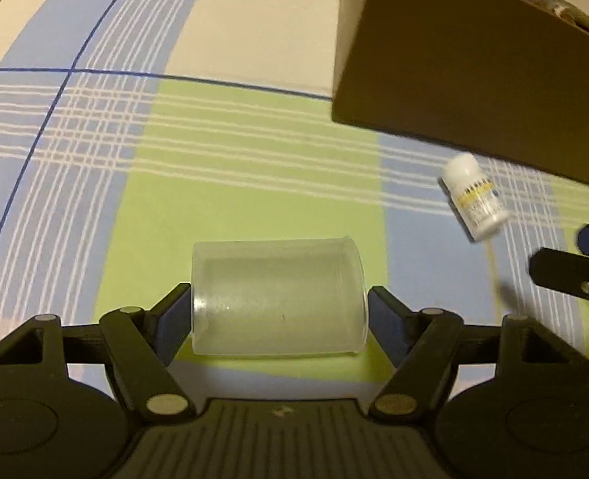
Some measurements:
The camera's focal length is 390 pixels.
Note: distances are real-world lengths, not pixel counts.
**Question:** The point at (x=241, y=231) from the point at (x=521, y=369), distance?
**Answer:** 0.158 m.

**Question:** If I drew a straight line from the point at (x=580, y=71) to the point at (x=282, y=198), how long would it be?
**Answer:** 0.190 m.

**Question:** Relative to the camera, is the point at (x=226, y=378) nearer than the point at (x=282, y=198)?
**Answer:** Yes.

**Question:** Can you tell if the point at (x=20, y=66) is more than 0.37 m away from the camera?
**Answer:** No.

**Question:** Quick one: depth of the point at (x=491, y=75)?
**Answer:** 0.183 m.

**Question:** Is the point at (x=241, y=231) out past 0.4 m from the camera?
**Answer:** No.

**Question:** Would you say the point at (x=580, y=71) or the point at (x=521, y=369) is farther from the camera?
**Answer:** The point at (x=580, y=71).

